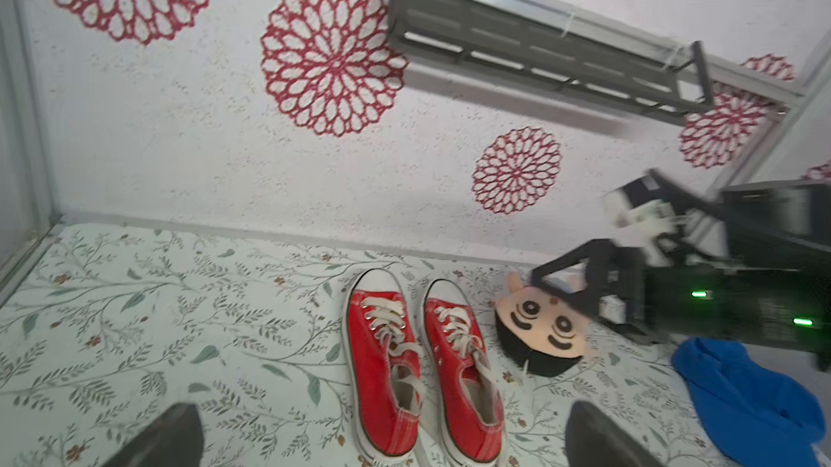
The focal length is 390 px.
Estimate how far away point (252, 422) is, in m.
0.39
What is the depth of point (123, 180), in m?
0.56
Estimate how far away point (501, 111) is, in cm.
62.8
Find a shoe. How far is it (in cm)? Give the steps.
Location: (378, 334)
Edges: (349, 371), (419, 363)
Apparent span = √((419 - 349)² + (371 - 363)²) = 70 px
Actual span ≈ 8.0 cm
Distance from the camera = focal length · actual span / apparent span = 390 · 8.0 / 70 = 44.6 cm
